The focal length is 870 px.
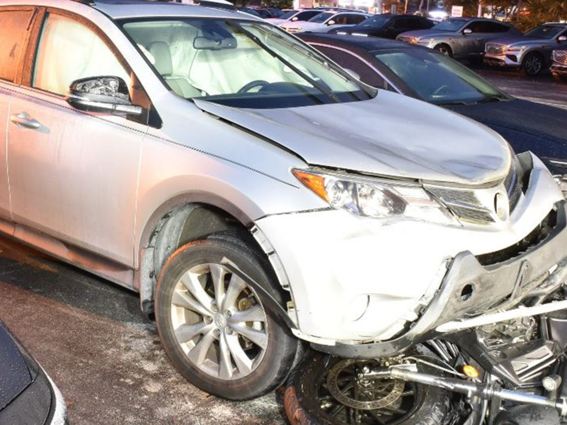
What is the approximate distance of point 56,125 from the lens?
463 cm

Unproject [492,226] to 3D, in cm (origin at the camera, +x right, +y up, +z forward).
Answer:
(91, -6, 374)

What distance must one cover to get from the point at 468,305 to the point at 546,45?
2198cm

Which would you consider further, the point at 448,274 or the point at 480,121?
the point at 480,121

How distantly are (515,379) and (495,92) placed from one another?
4.56 meters

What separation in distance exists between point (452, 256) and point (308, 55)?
2203 mm

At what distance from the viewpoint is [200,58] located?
4762 mm

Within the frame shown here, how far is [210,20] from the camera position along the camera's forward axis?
507 centimetres

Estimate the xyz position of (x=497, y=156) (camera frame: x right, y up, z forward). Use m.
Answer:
(1.04, 0.27, 4.17)

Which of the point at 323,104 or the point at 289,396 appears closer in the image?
the point at 289,396

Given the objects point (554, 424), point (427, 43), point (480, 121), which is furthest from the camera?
point (427, 43)

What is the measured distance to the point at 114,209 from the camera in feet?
14.3

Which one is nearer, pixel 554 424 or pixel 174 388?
pixel 554 424

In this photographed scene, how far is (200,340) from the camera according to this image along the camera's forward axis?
407cm

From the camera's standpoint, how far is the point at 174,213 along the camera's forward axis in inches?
164

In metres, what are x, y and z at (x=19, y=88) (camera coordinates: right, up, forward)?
(-1.51, 0.71, 4.99)

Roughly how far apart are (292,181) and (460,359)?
1080 millimetres

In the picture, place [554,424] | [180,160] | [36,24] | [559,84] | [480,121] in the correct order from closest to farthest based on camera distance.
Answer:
[554,424] → [180,160] → [36,24] → [480,121] → [559,84]

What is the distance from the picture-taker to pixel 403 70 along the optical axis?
24.3ft

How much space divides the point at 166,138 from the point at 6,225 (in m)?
1.61

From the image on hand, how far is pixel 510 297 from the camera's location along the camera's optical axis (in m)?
3.78

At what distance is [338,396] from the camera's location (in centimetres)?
367

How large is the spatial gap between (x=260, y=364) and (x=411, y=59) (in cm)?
453
